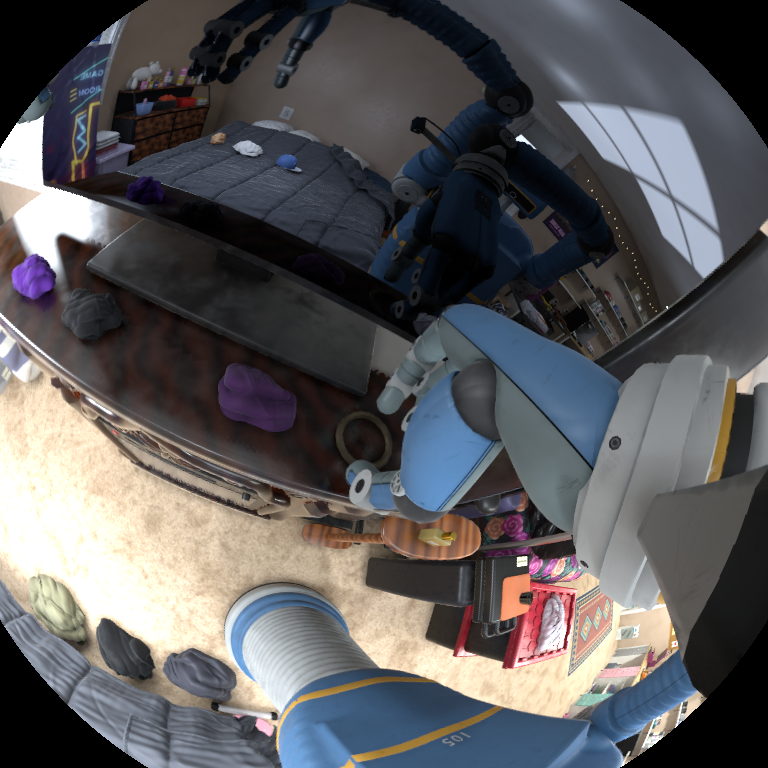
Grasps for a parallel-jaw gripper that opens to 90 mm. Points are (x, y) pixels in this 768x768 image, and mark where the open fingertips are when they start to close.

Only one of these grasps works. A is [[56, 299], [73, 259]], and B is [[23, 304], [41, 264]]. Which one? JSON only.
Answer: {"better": "B", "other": "misses"}

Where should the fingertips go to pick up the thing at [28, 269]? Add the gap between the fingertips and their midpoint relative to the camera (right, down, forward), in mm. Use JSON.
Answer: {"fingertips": [[11, 296], [53, 265]], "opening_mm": 71, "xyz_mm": [-415, -122, 97]}

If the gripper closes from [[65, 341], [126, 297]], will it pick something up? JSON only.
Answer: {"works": true}

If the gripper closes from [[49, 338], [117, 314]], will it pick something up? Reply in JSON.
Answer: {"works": false, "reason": "slips"}

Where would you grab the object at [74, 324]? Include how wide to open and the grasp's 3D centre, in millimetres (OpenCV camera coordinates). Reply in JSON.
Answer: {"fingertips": [[70, 337], [115, 296]], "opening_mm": 70, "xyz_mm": [-298, -70, 156]}

